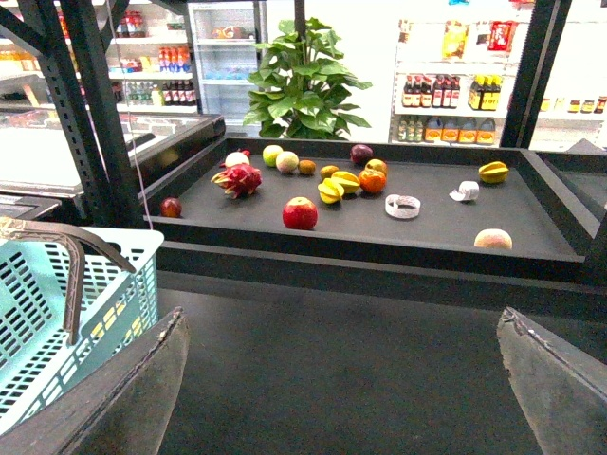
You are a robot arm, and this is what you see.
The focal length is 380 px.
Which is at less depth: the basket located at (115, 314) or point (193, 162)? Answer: Closer: the basket located at (115, 314)
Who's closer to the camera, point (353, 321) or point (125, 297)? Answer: The closer one is point (125, 297).
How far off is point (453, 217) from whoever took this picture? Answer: 1.088m from the camera.
